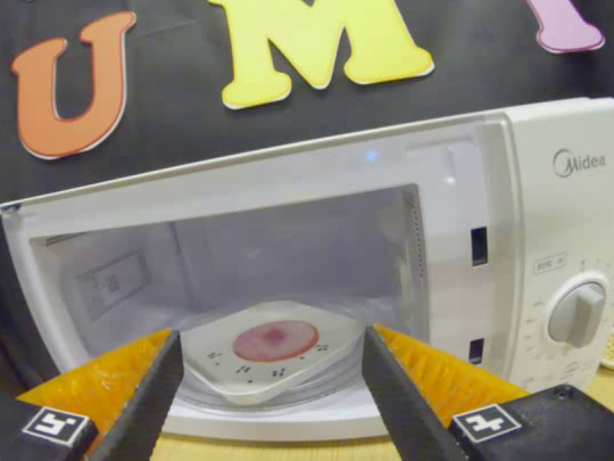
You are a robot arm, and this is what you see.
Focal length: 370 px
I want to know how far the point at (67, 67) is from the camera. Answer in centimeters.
51.4 centimeters
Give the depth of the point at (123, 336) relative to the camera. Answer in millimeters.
347 millimeters
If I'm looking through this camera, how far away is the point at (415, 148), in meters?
0.175 meters
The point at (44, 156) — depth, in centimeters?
54.2 centimeters
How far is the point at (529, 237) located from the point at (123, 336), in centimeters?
38.0 centimeters
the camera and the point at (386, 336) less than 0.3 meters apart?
yes
